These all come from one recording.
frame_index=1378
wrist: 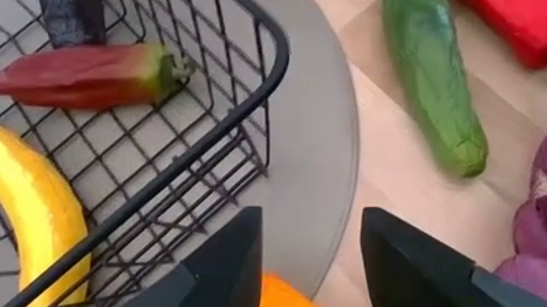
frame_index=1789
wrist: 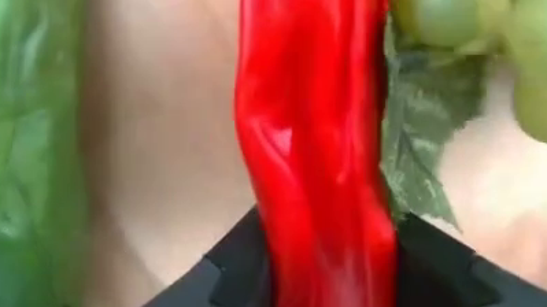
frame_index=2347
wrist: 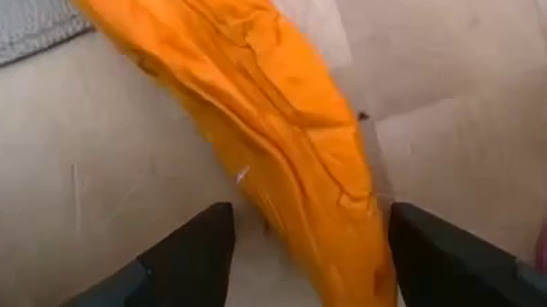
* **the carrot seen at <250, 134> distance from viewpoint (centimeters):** 8.6
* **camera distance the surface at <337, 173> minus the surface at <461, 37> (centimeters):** -2.2
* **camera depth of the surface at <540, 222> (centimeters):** 11.0
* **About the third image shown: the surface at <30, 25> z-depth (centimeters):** 10.5
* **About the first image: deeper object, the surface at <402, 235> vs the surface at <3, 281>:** surface at <3, 281>
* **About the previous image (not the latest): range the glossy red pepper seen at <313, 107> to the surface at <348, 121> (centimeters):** 0.7
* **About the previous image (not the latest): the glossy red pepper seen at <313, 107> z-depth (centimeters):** 7.7
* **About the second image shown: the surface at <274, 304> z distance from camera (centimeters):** 8.2
